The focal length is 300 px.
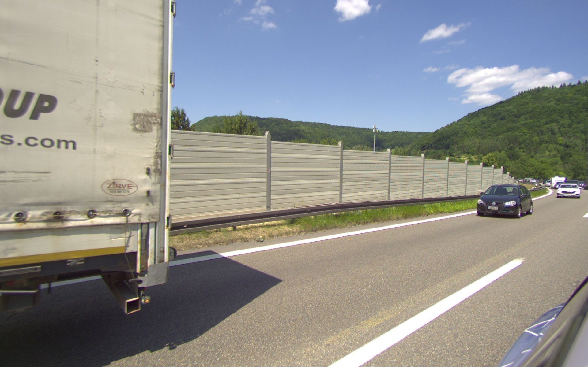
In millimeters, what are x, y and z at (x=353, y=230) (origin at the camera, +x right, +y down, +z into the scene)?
(1918, 1459, 9196)

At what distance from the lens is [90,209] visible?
7.37 ft

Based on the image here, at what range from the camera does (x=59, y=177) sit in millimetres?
2122

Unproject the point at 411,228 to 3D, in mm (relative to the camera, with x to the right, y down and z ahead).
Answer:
(3889, 1505, 9753)

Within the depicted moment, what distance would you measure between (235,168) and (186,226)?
331 cm

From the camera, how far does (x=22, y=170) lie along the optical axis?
6.56 feet

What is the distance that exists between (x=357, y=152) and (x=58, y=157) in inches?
517

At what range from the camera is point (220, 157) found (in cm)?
985

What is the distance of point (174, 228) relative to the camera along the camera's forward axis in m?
7.09

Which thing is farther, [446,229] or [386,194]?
[386,194]

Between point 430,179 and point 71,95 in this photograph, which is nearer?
point 71,95

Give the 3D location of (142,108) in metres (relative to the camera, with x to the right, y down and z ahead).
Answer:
(-1.22, -0.57, 2.51)

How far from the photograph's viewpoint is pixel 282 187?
453 inches

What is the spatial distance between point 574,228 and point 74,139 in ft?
44.2

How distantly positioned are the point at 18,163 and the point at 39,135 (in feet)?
0.71

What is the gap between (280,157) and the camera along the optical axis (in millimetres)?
11350

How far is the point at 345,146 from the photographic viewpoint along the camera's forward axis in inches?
546

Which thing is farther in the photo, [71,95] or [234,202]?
[234,202]

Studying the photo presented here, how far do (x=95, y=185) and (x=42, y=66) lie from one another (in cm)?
84

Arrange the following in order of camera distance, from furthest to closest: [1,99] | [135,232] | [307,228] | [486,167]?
[486,167] > [307,228] > [135,232] > [1,99]

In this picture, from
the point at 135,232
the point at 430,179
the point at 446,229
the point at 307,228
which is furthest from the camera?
the point at 430,179

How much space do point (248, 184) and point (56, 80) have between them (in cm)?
848

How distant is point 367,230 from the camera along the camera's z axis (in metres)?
9.26
